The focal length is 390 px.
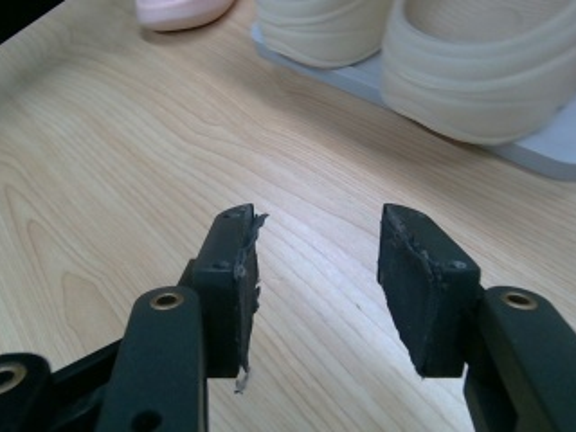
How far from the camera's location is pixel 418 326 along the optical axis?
0.079m

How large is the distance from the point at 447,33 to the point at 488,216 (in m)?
0.092

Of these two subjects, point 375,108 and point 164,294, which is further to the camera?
point 375,108

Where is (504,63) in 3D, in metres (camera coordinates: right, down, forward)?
(0.085, -0.060, 0.153)

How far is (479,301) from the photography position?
7.2cm

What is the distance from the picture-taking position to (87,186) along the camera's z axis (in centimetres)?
26.0

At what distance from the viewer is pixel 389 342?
0.164 metres

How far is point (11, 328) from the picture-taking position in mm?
215

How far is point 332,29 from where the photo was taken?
21.8 centimetres

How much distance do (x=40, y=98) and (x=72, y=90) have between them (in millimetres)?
33

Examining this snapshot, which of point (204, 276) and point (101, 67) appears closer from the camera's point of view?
point (204, 276)

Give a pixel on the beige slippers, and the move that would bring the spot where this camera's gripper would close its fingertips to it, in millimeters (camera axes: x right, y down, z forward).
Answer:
(483, 62), offset (69, -67, 42)

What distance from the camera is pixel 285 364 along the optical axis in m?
0.170

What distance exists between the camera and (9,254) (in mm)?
245

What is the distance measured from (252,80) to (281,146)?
0.231 feet

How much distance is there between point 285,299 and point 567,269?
12.2 cm

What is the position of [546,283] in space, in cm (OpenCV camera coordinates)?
(10.7, 2.8, 16.2)

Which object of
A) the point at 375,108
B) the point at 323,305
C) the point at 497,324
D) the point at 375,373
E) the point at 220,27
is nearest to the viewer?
the point at 497,324
